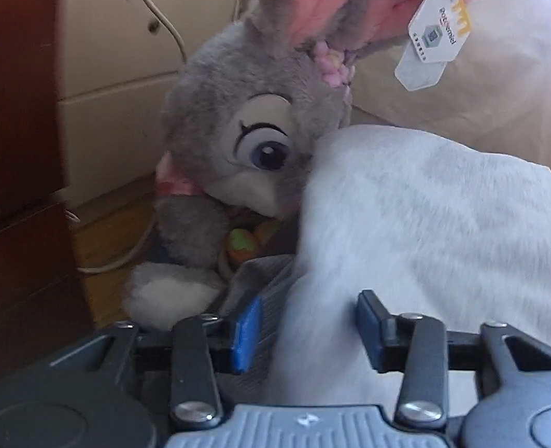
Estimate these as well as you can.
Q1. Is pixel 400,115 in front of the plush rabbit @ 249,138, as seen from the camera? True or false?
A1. False

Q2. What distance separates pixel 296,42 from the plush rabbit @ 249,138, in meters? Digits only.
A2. 0.103

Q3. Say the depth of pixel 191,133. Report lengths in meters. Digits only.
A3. 0.365

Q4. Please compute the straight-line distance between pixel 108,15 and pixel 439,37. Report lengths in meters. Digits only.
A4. 0.363

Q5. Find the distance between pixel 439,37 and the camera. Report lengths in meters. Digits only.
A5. 0.305

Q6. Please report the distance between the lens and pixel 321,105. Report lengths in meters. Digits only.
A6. 0.350

